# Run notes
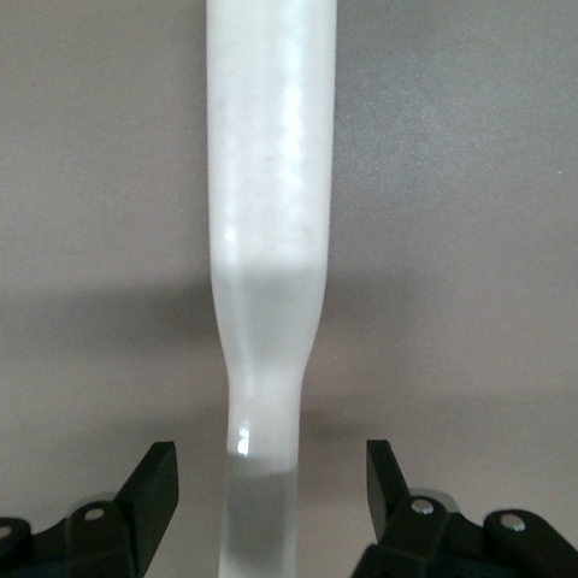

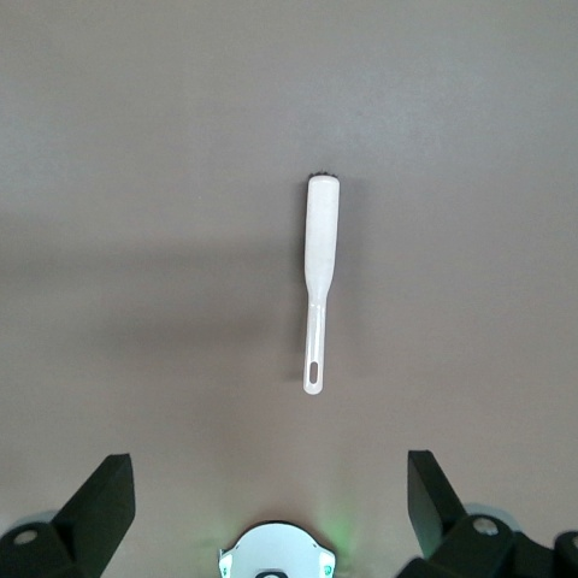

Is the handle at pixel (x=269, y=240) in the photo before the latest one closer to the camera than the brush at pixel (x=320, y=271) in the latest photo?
Yes
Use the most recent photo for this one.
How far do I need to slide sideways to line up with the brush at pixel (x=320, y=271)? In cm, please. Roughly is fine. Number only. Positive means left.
-4
